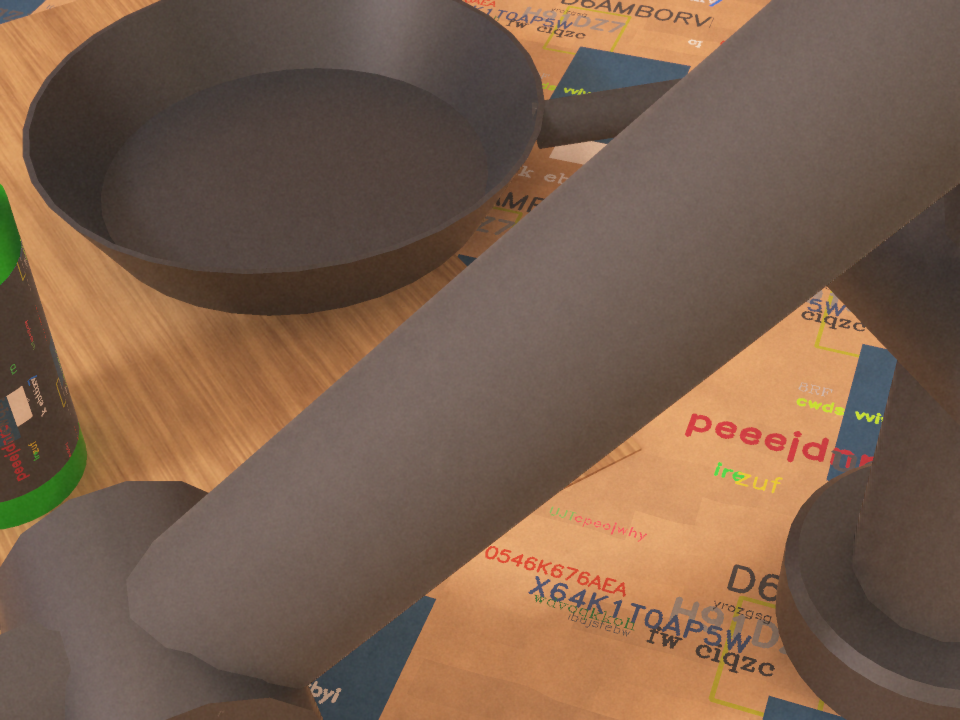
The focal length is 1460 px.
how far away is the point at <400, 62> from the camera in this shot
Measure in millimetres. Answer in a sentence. The camera is separated from the point at <400, 62> by 760 mm.
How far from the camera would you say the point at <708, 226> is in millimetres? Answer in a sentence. The camera depth at the point at <708, 226> is 331 mm.
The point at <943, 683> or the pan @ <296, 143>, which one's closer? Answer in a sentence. In this photo, of the pan @ <296, 143> and the point at <943, 683>, the one closer to the camera is the point at <943, 683>.
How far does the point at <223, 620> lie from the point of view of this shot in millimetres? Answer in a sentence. The point at <223, 620> lies at roughly 393 mm from the camera.
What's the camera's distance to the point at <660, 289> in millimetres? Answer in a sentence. The camera is separated from the point at <660, 289> by 338 mm.
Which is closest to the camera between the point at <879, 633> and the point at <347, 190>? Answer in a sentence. The point at <879, 633> and the point at <347, 190> differ in depth, and the closer of them is the point at <879, 633>.
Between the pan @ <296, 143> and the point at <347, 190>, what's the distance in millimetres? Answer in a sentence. distance from the pan @ <296, 143> to the point at <347, 190> is roughly 48 mm
